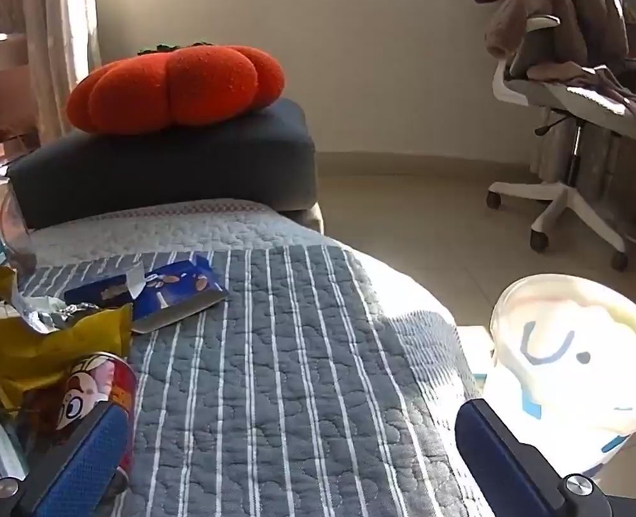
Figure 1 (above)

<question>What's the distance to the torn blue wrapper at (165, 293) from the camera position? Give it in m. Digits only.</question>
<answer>0.336</answer>
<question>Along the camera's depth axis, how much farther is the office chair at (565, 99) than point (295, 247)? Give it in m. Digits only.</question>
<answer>0.418</answer>
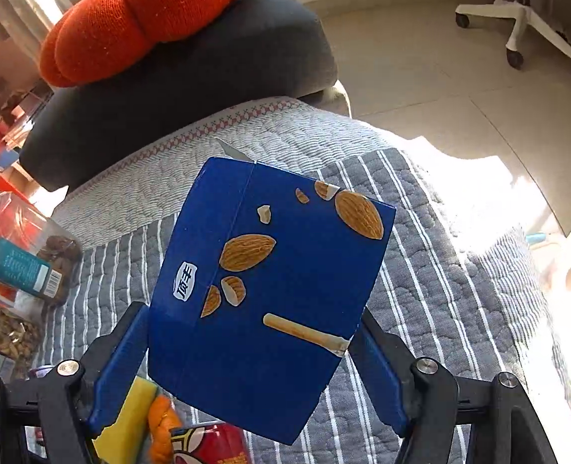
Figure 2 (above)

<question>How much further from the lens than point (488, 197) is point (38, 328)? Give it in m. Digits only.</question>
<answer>0.047</answer>
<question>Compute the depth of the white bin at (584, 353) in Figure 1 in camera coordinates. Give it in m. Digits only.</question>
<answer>0.348</answer>
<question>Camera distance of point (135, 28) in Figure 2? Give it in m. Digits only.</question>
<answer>0.251</answer>
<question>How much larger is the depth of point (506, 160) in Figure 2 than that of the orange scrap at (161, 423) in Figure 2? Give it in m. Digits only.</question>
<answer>0.357</answer>
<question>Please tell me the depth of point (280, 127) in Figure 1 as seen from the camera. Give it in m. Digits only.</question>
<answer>0.573</answer>
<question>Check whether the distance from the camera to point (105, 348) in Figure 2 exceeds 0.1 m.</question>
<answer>No</answer>
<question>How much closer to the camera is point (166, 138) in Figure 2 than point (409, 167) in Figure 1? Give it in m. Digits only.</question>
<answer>1.198</answer>
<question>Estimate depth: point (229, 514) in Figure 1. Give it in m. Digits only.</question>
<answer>0.183</answer>
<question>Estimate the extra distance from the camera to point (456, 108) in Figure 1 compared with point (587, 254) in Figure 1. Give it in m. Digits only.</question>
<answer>0.434</answer>
